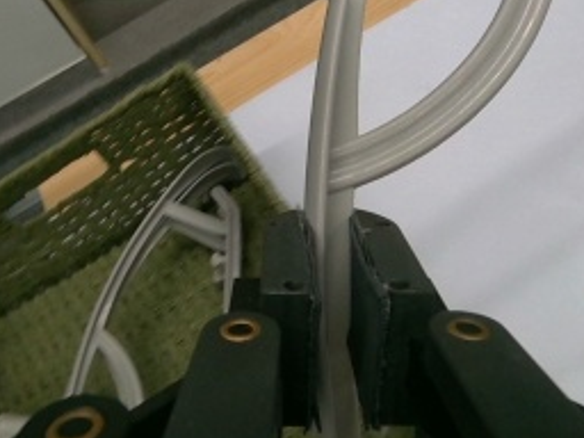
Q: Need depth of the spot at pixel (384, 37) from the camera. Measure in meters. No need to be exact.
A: 0.46 m or so.
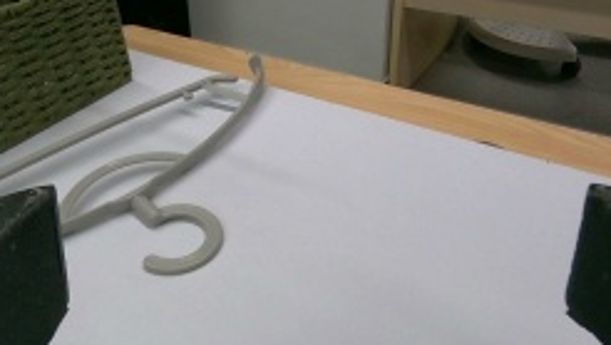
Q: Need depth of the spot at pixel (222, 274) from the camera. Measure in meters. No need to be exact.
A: 0.35 m or so.
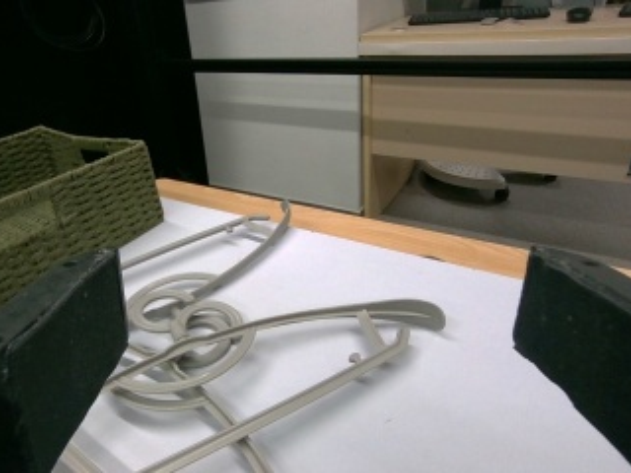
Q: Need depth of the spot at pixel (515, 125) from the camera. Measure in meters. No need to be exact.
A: 1.35 m or so.
